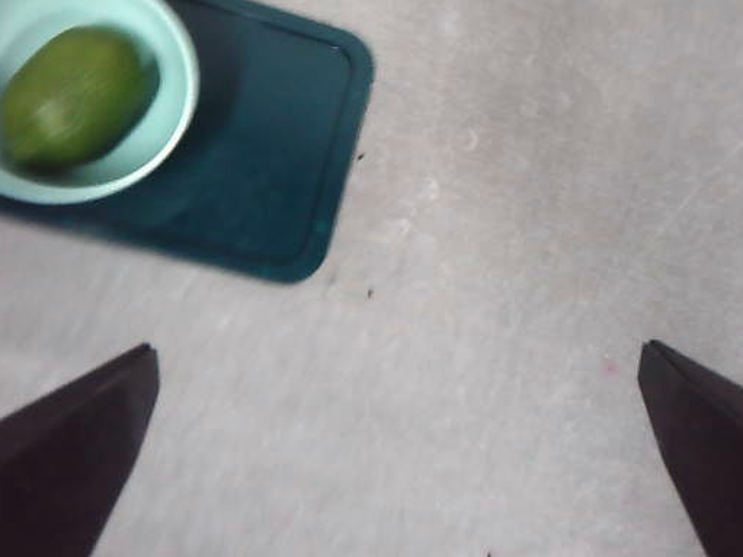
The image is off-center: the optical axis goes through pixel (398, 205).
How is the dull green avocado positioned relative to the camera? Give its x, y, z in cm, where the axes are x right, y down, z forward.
[-16.0, -5.1, 32.4]
